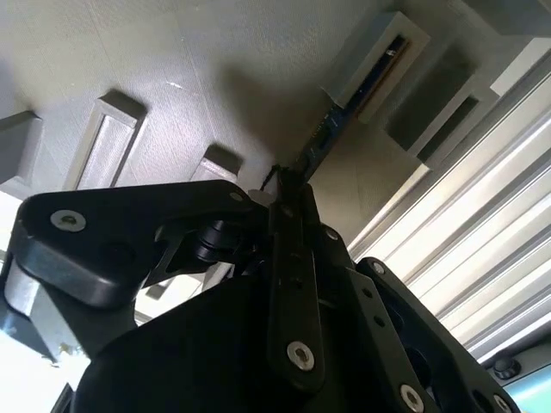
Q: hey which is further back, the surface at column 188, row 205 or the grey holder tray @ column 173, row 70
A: grey holder tray @ column 173, row 70
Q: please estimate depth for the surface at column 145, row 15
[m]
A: 0.127
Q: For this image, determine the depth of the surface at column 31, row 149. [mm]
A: 151
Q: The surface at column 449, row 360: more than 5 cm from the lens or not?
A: Yes
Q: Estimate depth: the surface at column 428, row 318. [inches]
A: 3.8
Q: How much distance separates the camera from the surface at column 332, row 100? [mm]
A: 140
